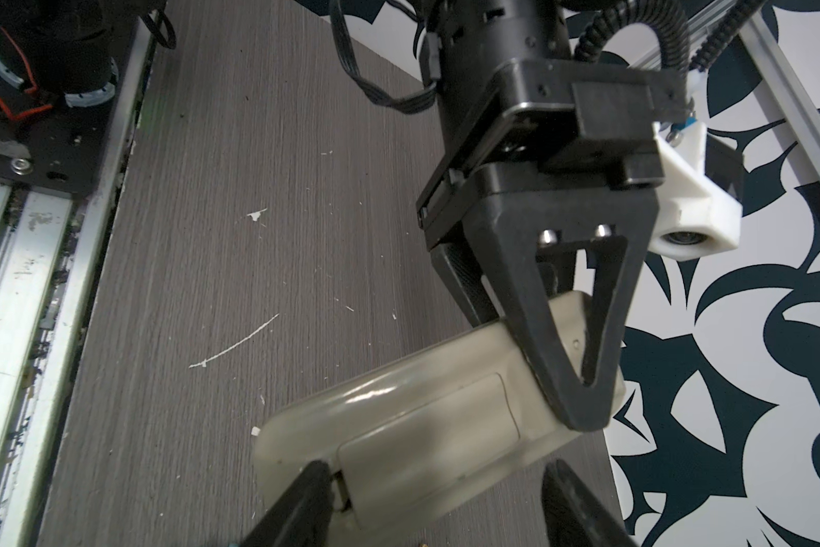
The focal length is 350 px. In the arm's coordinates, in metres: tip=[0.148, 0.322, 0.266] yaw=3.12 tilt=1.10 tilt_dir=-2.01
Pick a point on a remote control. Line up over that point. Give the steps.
Remote control: at (428, 432)
Spot straight below the gripper: (409, 478)
Gap right in the picture ~ 0.003 m
Gap up in the picture ~ 0.012 m
Picture right, in the arm's axes = (cos(yaw), sin(yaw)) = (cos(3.12), sin(3.12)) = (-1.000, 0.022)
Picture up, in the arm's axes = (-sin(yaw), cos(yaw)) = (-0.022, -1.000)
Move = gap right * picture right + gap up * picture up = 0.003 * (-1.000, 0.022) + 0.012 * (-0.022, -1.000) = (-0.003, -0.012) m
Target = tip + move = (0.148, 0.322) + (-0.003, -0.012) = (0.145, 0.310) m
Distance to move = sqrt((-0.003)**2 + (-0.012)**2) = 0.012 m
Lined up to begin with (within 0.02 m)? 0.012 < 0.02, so yes
